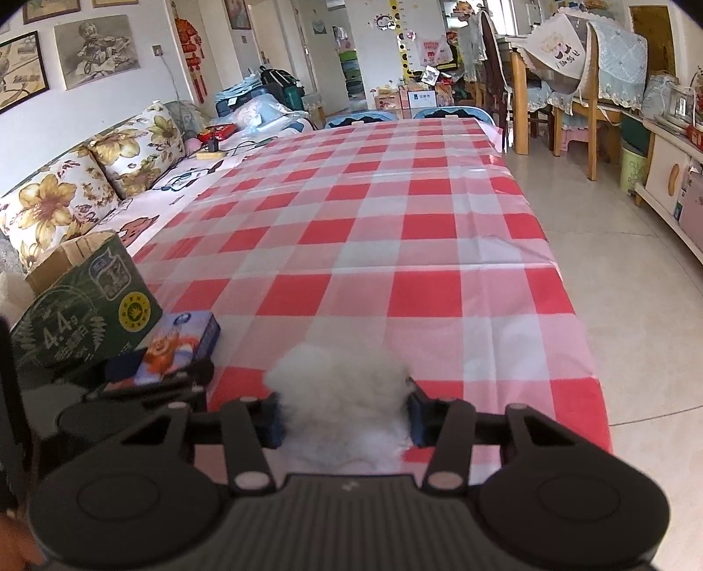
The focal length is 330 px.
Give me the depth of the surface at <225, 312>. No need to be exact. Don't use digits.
two hundred seventy-six millimetres
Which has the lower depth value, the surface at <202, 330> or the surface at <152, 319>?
the surface at <202, 330>
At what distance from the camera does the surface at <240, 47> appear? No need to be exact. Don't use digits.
two thousand one hundred forty-five millimetres
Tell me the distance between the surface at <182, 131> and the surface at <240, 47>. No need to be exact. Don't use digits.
one thousand five hundred ninety-five millimetres
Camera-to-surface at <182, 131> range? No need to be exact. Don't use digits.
one thousand four hundred sixteen millimetres
